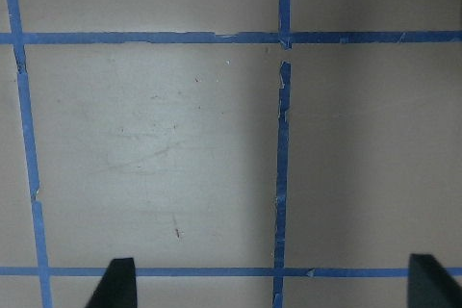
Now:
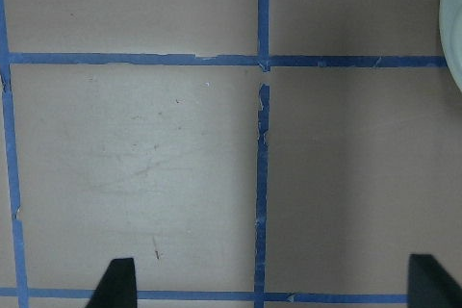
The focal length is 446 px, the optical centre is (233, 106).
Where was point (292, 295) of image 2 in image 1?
[311, 270]
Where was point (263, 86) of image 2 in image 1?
[284, 63]
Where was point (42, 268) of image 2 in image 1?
[63, 247]
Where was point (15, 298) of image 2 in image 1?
[37, 277]
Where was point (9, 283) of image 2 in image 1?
[30, 263]
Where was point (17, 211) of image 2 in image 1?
[36, 192]
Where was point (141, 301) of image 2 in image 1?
[161, 279]
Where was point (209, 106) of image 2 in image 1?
[229, 85]
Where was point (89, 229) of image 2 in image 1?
[110, 209]
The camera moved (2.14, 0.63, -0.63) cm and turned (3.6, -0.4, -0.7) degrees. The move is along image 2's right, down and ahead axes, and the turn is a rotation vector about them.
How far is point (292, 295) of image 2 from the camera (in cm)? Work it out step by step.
Match in image 1: (311, 270)
Lens distortion: small
Without the rotation = (311, 270) rotated by (-3.6, 0.4, 0.7) degrees = (314, 304)
Shift in x = 314 − 292 = 22 px
Pixels from centre = 314 − 233 = 81 px
Depth = (focal length × move right − pixels from centre × move ahead) ÷ shift = (446 × 2.14 − 81 × (-0.63)) ÷ 22 = (954.44 − (-51.03)) ÷ 22 = 1005.47 ÷ 22 = 45.7 cm
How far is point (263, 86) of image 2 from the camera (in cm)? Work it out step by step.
Match in image 1: (284, 63)
Lens distortion: small
Without the rotation = (284, 63) rotated by (-3.6, 0.4, 0.7) degrees = (287, 92)
Shift in x = 287 − 263 = 24 px
Pixels from centre = 287 − 233 = 54 px
Depth = (focal length × move right − pixels from centre × move ahead) ÷ shift = (446 × 2.14 − 54 × (-0.63)) ÷ 24 = (954.44 − (-34.02)) ÷ 24 = 988.46 ÷ 24 = 41.2 cm
